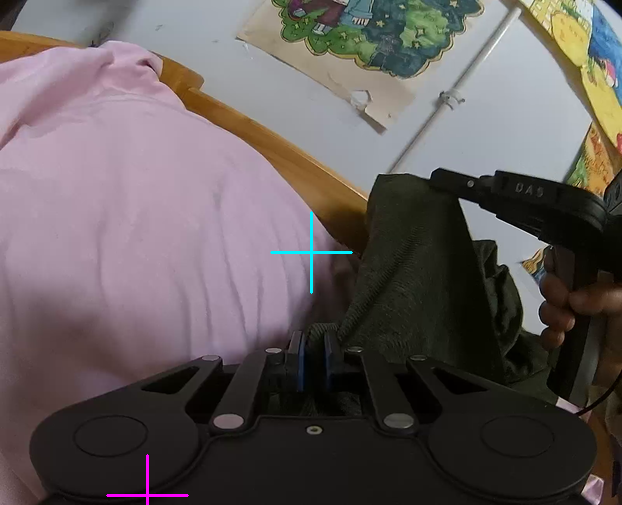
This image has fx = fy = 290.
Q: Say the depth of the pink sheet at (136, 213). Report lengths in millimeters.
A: I'd estimate 136 millimeters.
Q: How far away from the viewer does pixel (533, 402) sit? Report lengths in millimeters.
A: Looks like 59 millimeters.
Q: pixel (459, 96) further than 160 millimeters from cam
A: yes
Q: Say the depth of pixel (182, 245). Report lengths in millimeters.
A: The depth is 155 millimeters.
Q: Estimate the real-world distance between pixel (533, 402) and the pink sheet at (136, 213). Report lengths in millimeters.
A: They're about 185 millimeters apart.
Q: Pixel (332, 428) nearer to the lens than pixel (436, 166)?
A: yes
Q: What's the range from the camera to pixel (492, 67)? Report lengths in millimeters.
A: 337 millimeters, roughly.
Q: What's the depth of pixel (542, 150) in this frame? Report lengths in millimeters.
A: Around 394 millimeters.
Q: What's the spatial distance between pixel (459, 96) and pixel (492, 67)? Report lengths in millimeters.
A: About 106 millimeters apart.
